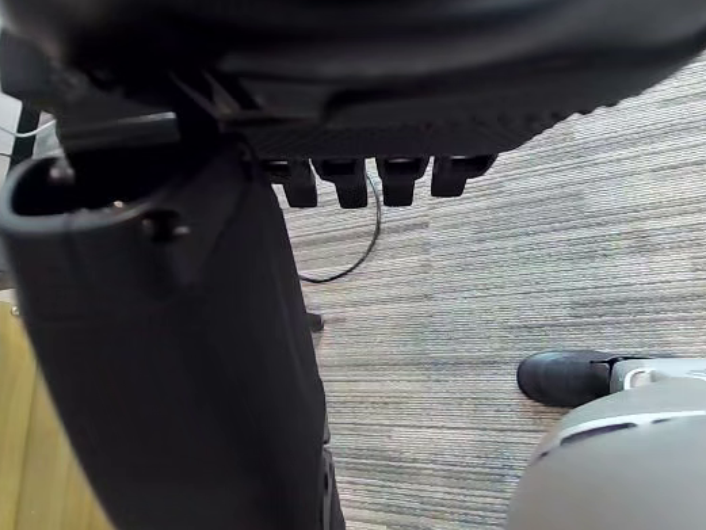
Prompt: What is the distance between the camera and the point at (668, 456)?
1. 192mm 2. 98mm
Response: 2

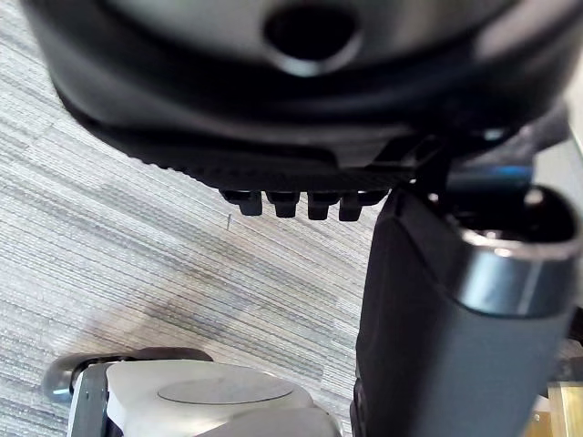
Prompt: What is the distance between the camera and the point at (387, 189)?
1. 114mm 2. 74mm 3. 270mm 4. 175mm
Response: 2

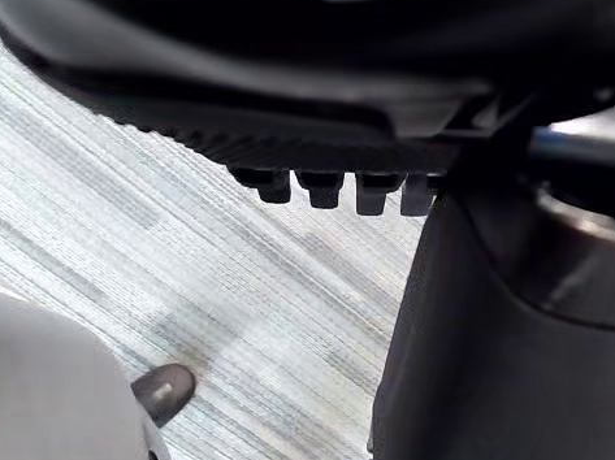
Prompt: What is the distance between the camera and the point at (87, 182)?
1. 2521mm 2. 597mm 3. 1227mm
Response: 2

